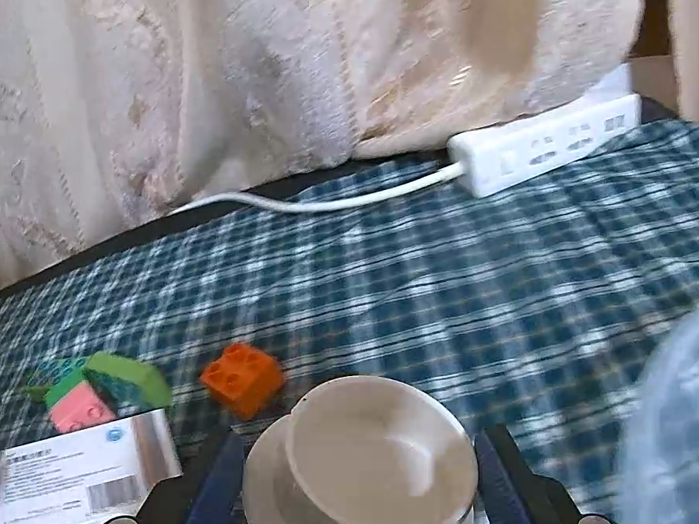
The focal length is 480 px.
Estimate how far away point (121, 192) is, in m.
0.433
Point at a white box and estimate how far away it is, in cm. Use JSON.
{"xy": [62, 487], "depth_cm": 18.5}
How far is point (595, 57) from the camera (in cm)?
28.6
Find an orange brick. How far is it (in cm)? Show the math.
Position in the image: (244, 378)
Edges: (219, 402), (267, 354)
Size in the image = √((267 − 219)² + (402 − 354)²) = 68 px
Actual size ≈ 3.5 cm
Distance from the camera = focal length × actual size ÷ size in the image = 480 × 3.5 ÷ 68 = 24.7 cm
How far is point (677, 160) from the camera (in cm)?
31.4
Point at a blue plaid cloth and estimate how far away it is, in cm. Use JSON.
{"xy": [529, 304], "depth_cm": 25.1}
